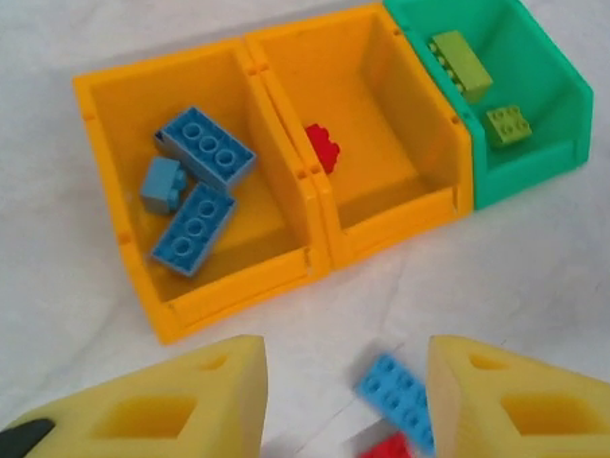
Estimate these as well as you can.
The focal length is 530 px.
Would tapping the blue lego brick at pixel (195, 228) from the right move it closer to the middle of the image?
no
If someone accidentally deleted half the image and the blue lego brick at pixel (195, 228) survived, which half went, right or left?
right
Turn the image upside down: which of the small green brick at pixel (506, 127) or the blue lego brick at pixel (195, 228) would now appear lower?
the small green brick
